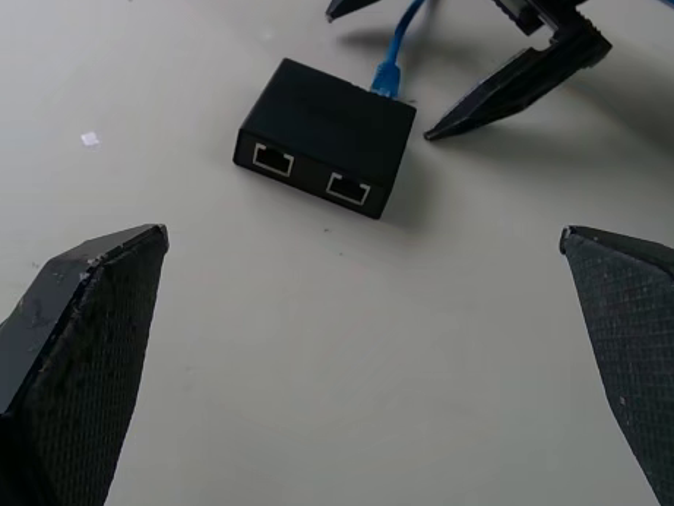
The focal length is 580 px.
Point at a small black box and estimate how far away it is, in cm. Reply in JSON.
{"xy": [317, 133], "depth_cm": 21.2}
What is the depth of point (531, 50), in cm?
23.4
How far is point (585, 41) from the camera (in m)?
0.228
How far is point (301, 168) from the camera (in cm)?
20.9
